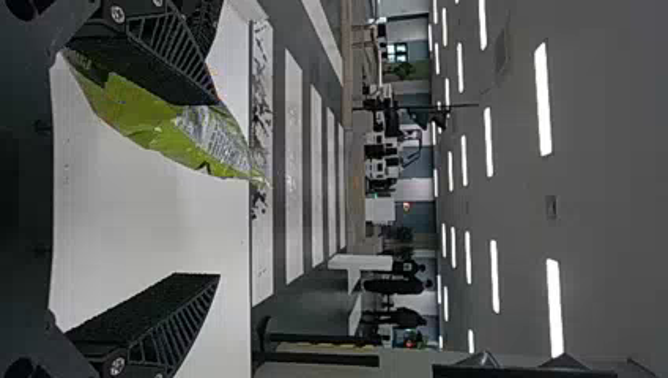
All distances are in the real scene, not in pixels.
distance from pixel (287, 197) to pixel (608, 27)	301 centimeters
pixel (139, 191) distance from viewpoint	40 centimeters
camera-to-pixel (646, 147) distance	231 centimeters
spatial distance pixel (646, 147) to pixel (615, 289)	113 centimeters
